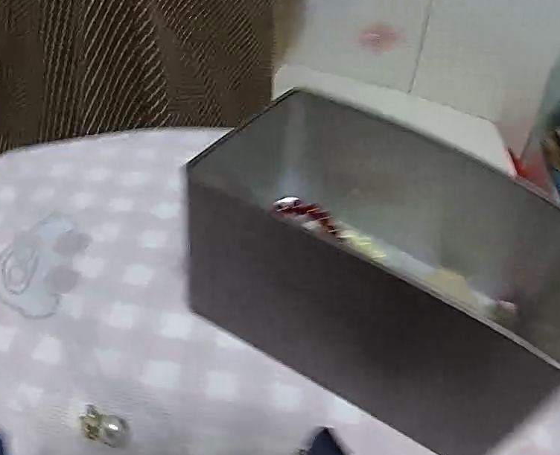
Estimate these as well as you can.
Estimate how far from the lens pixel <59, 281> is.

~7.5 inches

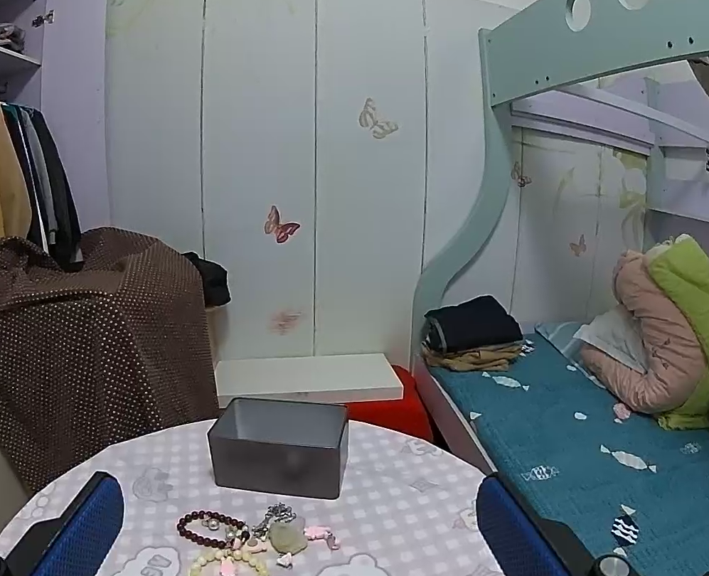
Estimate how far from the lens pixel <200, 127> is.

~55.2 inches

